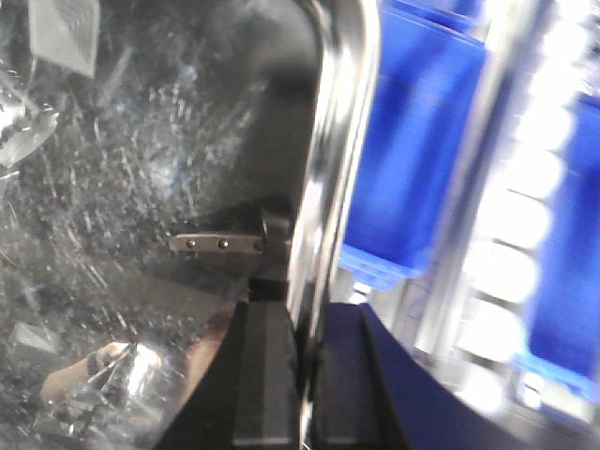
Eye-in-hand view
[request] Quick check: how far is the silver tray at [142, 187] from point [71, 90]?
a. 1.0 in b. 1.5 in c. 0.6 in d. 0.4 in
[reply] b
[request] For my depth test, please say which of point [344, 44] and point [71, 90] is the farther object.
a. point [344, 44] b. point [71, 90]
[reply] b
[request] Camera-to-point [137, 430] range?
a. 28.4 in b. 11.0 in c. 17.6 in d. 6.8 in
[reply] d
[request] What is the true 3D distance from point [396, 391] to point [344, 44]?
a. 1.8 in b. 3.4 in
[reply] b
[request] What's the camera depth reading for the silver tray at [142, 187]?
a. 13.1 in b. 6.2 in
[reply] b
